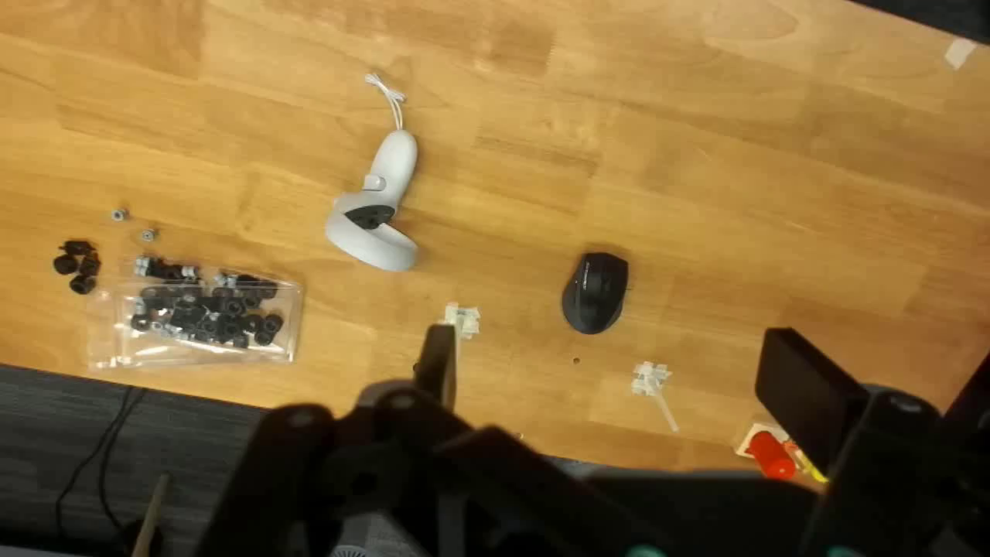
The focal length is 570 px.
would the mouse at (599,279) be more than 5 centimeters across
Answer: Yes.
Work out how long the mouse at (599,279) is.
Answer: 9.9 centimeters.
